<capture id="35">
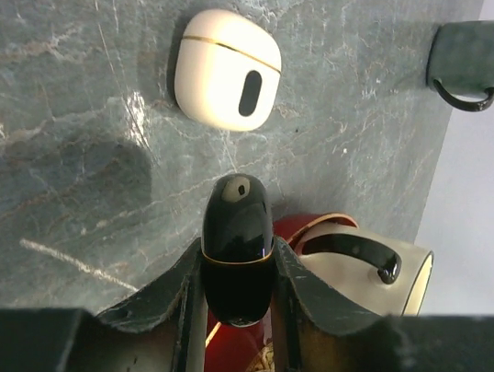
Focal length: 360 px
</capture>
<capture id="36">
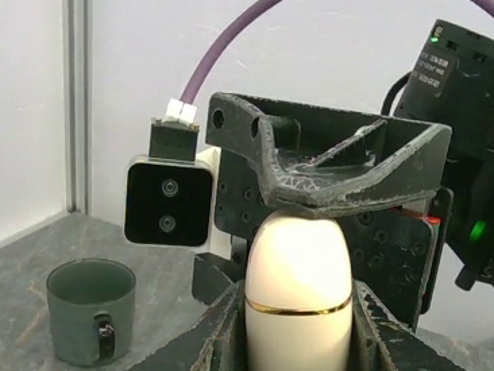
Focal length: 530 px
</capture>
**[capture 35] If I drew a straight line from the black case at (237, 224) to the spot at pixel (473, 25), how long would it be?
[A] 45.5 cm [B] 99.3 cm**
[A]

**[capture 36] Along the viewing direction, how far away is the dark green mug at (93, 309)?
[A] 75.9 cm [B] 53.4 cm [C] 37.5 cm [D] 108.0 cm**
[B]

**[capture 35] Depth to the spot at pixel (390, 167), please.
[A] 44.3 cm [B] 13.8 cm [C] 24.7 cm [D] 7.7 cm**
[A]

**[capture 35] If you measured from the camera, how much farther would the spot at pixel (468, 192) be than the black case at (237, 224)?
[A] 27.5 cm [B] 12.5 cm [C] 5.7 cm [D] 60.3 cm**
[D]

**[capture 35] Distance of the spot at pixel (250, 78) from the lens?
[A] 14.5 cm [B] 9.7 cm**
[A]

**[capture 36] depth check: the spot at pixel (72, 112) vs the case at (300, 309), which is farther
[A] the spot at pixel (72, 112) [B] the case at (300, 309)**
[A]

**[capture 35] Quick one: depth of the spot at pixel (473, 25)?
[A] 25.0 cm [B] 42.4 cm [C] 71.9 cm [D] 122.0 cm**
[B]

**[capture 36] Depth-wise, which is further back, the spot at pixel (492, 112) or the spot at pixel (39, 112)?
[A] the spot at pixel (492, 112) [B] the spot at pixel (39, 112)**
[B]

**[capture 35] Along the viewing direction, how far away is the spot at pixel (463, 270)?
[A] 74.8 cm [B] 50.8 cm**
[A]

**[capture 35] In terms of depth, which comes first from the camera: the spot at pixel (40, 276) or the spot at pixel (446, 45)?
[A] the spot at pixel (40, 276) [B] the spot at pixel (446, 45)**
[A]

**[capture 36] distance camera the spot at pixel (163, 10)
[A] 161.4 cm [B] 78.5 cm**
[B]

